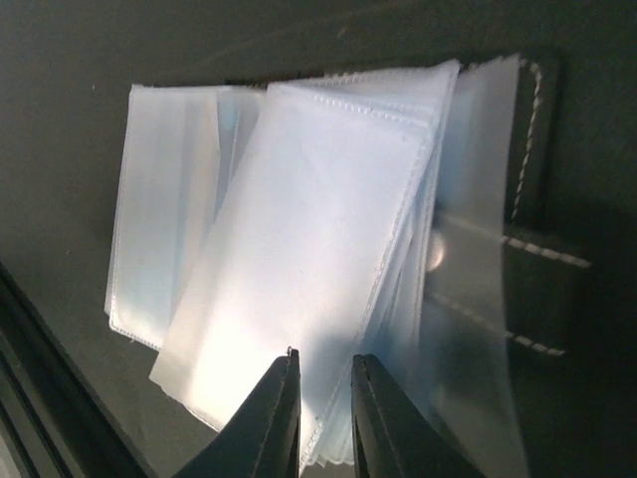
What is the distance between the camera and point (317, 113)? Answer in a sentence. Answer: From the viewpoint of this photo, point (317, 113) is 3.7 in away.
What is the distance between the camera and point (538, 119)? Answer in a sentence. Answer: From the viewpoint of this photo, point (538, 119) is 3.3 in away.
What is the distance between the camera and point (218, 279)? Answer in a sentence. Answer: From the viewpoint of this photo, point (218, 279) is 4.4 in away.
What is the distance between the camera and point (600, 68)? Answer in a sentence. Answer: From the viewpoint of this photo, point (600, 68) is 3.0 in away.
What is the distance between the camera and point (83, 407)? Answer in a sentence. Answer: From the viewpoint of this photo, point (83, 407) is 8.1 in away.
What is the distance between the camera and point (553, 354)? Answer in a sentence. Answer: From the viewpoint of this photo, point (553, 354) is 3.2 in away.
